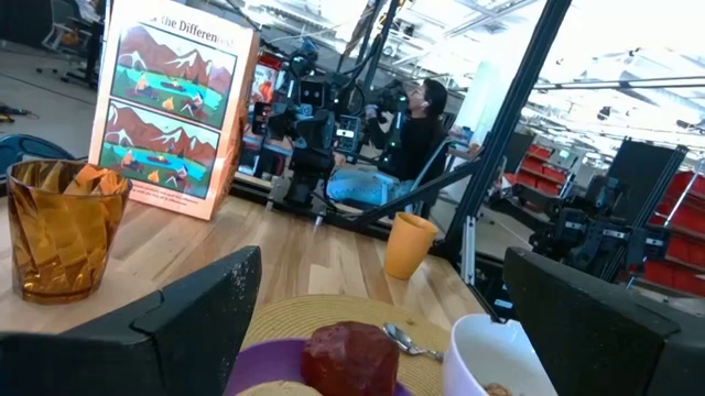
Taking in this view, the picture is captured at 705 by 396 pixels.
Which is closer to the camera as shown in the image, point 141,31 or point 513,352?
point 513,352

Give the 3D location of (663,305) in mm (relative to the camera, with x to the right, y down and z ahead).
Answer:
(60, 20, 68)

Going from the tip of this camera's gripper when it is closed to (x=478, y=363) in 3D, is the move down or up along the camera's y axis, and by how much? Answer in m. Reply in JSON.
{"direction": "down", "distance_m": 0.151}

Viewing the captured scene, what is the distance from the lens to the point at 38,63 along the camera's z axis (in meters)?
5.21

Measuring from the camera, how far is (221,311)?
0.08m

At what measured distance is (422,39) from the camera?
521.5cm

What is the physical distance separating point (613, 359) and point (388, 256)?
1.881 ft

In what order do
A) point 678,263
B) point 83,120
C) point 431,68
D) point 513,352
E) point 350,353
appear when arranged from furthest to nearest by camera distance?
1. point 431,68
2. point 678,263
3. point 83,120
4. point 513,352
5. point 350,353

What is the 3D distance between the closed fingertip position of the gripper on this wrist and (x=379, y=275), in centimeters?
51.7

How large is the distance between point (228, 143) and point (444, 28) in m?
5.39

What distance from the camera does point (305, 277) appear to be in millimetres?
524

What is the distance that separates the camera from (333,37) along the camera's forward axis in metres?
4.78

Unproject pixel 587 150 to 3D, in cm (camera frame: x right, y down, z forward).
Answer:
(327.4, -71.8, 497.6)

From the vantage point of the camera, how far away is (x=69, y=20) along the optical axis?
16.005 ft

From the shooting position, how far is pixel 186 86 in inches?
20.32

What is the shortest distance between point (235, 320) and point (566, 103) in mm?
5883

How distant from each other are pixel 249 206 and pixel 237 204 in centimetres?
2.5

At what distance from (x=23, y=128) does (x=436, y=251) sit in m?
3.67

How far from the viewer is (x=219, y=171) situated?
55.3cm

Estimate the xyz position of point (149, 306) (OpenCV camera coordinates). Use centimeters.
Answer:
(-3.9, 2.0, 6.7)

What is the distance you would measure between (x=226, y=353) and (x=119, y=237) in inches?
18.13

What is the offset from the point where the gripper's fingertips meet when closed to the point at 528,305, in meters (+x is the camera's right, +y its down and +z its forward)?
(0.036, 0.008, -0.016)

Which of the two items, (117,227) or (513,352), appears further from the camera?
(513,352)

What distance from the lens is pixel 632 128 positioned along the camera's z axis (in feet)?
15.51

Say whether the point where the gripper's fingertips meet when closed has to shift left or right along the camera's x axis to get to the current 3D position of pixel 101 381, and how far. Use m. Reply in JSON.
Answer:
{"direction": "left", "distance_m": 0.045}

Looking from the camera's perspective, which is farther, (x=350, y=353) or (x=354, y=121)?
(x=354, y=121)

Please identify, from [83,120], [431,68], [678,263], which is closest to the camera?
[83,120]
